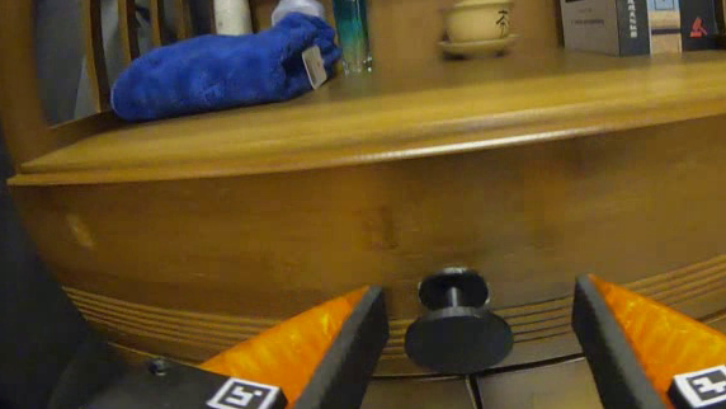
How far would I have to move to get from the countertop at x=540, y=103 to the towel at x=222, y=69 in a straight line? approximately 24.3 cm
The towel at x=222, y=69 closer than the countertop at x=540, y=103? no
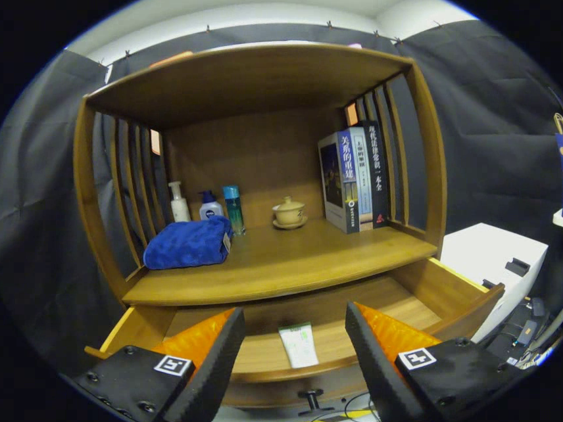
How far would I have to move to get from the spot at pixel x=194, y=225 to the spot at pixel x=212, y=73 in a straight line? approximately 38.8 cm
The spot at pixel x=194, y=225 closer than the spot at pixel x=208, y=281? no
